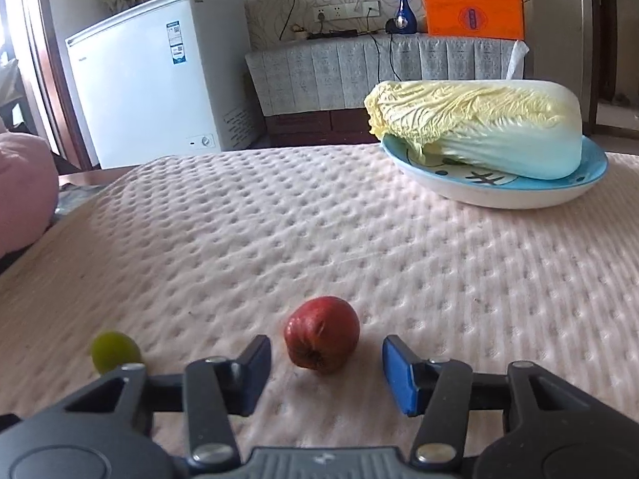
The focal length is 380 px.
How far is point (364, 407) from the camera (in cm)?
15.0
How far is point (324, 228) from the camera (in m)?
0.27
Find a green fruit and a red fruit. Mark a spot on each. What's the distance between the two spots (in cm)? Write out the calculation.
Green fruit: pixel (113, 348), depth ≈ 16.4 cm
Red fruit: pixel (321, 332), depth ≈ 15.6 cm
Offset across the image ≈ 10.5 cm
Depth offset = 16.4 - 15.6 = 0.8 cm
Straight-line distance = √(offset across the image² + depth offset²) = √(10.5² + 0.8²) = 10.5 cm
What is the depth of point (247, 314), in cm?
20.7
